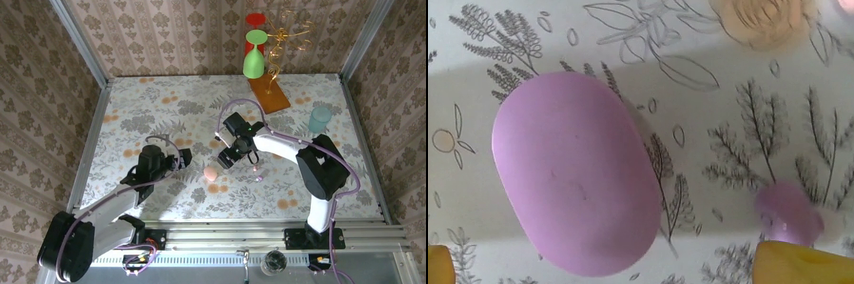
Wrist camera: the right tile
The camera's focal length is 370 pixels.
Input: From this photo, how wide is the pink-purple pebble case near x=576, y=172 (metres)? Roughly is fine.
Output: 0.04
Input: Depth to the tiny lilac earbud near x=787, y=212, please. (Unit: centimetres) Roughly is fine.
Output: 11
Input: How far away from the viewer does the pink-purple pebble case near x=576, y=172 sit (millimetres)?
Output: 100
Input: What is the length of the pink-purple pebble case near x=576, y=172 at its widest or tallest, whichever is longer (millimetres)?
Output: 59
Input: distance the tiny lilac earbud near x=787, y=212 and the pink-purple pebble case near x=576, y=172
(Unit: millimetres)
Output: 63
